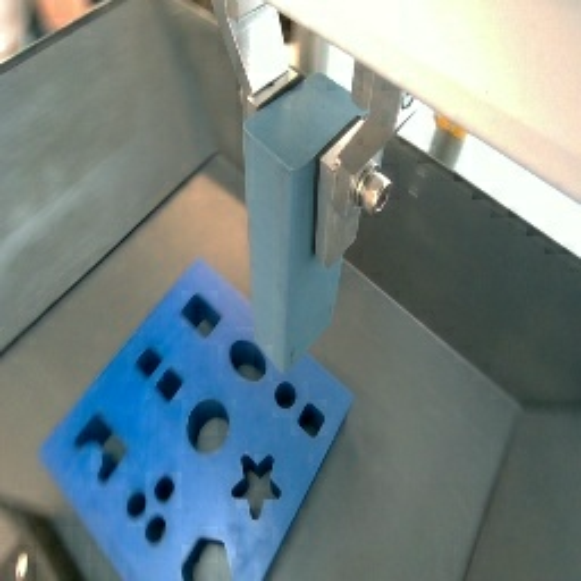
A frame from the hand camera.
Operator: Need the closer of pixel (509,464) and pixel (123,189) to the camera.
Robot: pixel (509,464)
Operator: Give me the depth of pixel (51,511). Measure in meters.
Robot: about 0.37 metres
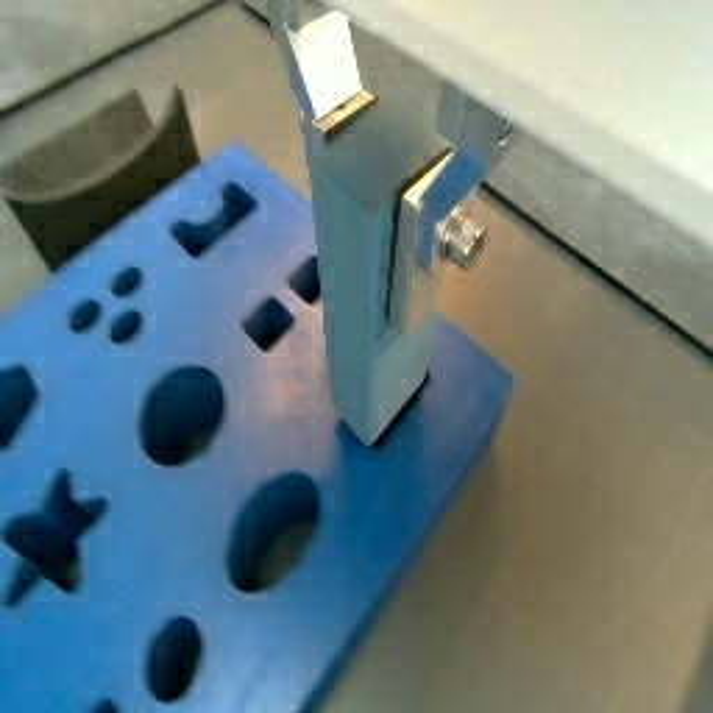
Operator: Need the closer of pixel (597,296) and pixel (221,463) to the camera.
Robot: pixel (221,463)
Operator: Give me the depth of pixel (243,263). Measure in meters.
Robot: about 0.25 metres
